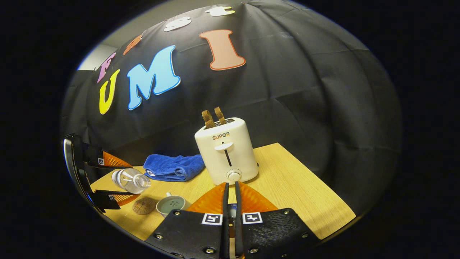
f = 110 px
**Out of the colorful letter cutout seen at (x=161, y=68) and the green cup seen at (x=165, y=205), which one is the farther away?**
The colorful letter cutout

